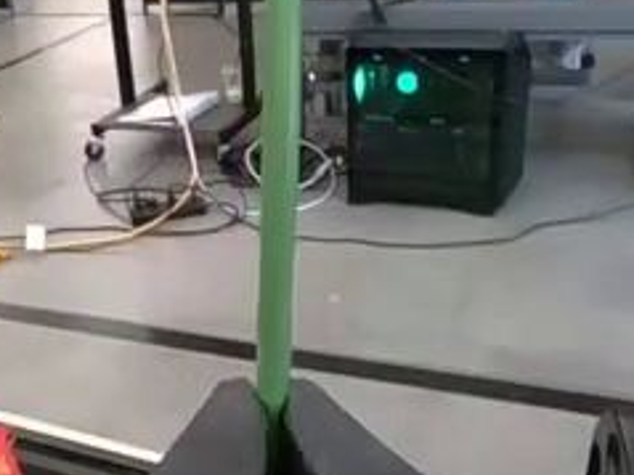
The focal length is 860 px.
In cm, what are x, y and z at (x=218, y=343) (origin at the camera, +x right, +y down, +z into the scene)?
(-23.6, 25.0, 200.6)

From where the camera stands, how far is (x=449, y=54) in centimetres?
248.6

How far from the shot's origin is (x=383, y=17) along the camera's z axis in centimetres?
267.4

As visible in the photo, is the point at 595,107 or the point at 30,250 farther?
the point at 595,107

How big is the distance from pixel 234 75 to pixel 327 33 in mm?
968

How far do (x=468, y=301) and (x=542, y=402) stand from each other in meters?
0.418

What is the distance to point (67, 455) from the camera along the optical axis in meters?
0.341

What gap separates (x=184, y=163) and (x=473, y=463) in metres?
1.779

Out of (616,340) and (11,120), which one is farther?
(11,120)

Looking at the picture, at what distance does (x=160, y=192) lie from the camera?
2829 millimetres

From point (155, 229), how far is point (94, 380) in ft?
2.582

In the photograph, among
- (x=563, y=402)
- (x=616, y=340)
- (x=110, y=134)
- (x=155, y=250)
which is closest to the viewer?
(x=563, y=402)

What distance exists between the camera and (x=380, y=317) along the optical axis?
209.9 centimetres

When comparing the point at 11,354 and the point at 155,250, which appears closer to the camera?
the point at 11,354

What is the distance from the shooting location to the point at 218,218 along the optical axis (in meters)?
2.643

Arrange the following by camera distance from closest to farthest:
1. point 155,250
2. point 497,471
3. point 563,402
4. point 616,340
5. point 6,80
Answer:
point 497,471, point 563,402, point 616,340, point 155,250, point 6,80

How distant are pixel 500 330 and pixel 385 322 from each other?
0.255 meters

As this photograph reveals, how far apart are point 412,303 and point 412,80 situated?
72.9 cm

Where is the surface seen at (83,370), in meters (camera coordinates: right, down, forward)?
(-0.540, 0.305, 1.914)

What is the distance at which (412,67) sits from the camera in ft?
8.311

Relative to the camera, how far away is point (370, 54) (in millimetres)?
2553

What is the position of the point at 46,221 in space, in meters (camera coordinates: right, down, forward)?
(-0.878, -0.053, 2.687)

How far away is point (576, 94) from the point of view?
138.32 inches
